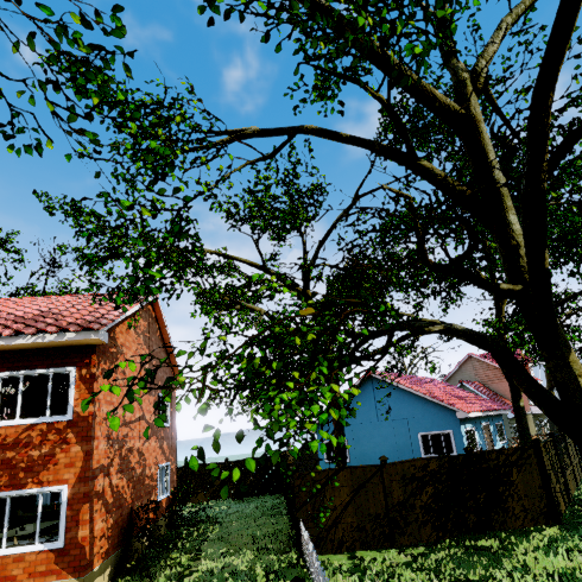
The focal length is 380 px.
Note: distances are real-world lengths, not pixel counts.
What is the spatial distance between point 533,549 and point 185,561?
1001 cm

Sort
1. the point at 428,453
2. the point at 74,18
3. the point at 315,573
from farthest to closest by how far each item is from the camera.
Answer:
the point at 428,453
the point at 315,573
the point at 74,18

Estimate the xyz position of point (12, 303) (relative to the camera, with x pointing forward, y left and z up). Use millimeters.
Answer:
(14251, 10089, -558)

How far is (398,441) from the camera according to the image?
72.3 feet

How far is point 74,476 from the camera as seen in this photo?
948 cm

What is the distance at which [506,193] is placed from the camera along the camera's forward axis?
6.00 metres

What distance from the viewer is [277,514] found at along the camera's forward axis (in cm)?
1665

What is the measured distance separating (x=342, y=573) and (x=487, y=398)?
86.8 ft

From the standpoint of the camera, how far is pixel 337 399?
4.28 metres

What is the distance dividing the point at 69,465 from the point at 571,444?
870 inches

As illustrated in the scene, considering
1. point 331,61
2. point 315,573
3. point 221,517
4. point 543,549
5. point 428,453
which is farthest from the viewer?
point 428,453

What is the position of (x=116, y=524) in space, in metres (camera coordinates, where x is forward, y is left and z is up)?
(10.84, 5.11, -6.94)

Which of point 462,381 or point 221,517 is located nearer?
point 221,517

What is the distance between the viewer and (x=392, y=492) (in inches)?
444

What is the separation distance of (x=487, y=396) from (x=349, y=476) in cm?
2450

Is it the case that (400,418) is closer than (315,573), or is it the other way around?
(315,573)

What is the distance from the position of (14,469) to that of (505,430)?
29355mm

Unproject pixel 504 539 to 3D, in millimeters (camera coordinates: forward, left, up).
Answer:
(10222, -6225, -7282)

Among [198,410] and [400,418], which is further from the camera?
[400,418]

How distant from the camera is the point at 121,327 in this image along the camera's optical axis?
507 inches

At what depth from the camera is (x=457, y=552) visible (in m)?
9.60

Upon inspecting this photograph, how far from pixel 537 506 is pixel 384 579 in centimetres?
635

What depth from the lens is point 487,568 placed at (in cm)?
829
